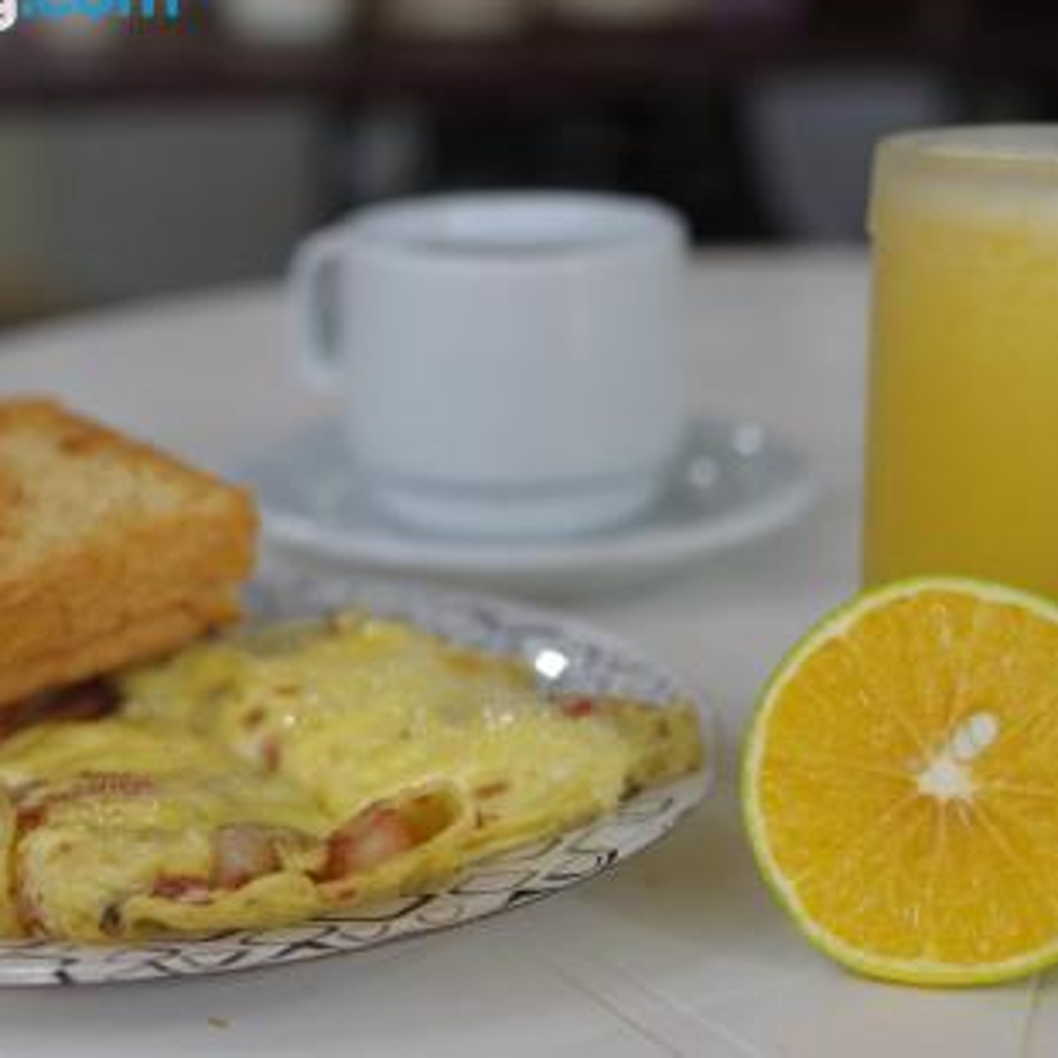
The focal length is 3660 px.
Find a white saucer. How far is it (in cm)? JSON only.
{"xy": [598, 561], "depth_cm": 80.7}
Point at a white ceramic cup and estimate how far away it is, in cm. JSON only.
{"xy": [499, 356], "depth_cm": 84.9}
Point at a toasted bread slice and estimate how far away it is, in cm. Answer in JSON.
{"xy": [22, 575], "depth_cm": 68.2}
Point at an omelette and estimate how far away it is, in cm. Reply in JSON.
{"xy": [240, 793], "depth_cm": 63.3}
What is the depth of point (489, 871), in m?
0.621
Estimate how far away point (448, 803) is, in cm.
62.4
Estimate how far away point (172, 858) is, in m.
0.604
